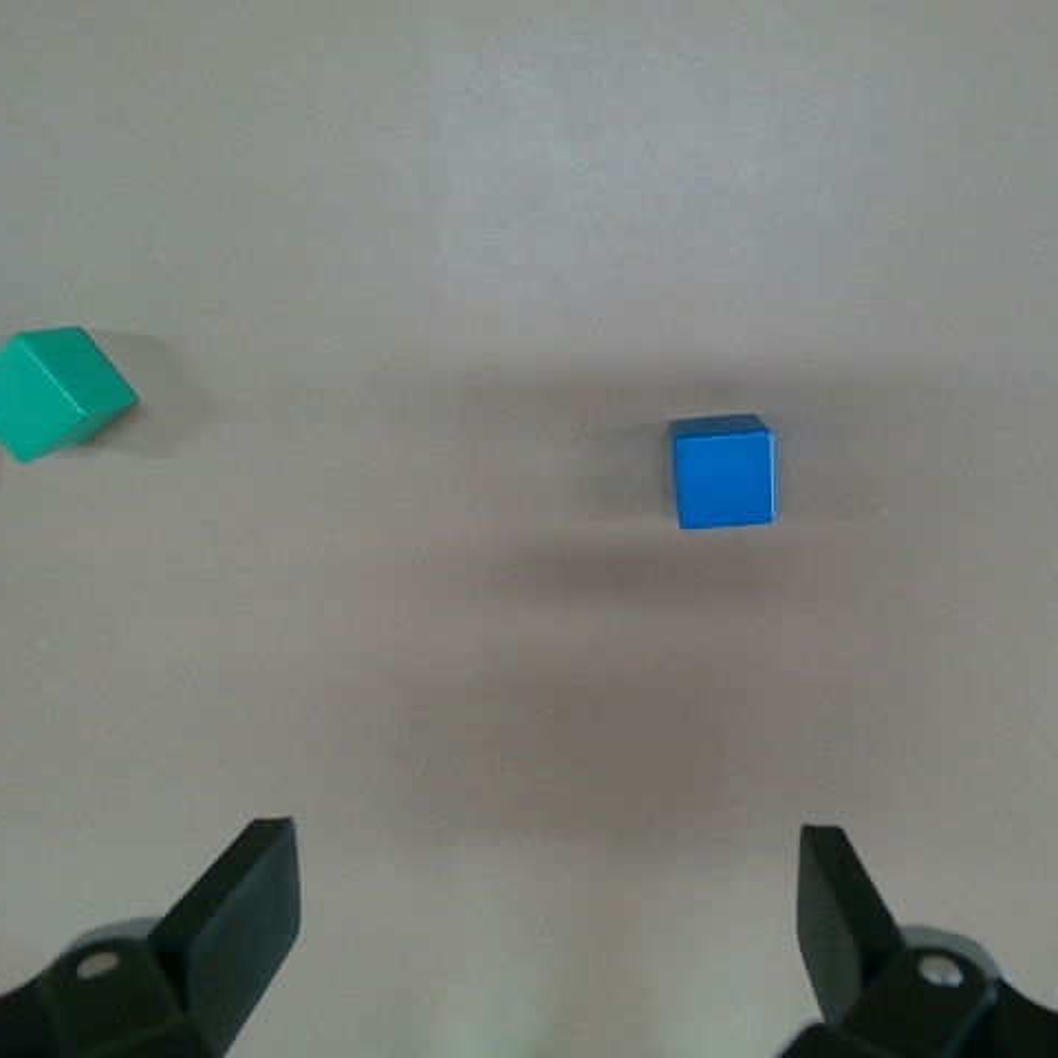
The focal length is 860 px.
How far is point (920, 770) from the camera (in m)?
0.539
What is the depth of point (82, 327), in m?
0.465
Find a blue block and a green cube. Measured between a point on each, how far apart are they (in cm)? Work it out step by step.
Blue block: at (726, 474), depth ≈ 43.4 cm
Green cube: at (45, 391), depth ≈ 42.7 cm
Offset in the image plane ≈ 34.7 cm
Depth offset = 43.4 - 42.7 = 0.7 cm
Total distance = √(offset in the image plane² + depth offset²) = √(34.7² + 0.7²) = 34.7 cm
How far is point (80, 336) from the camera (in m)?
0.461
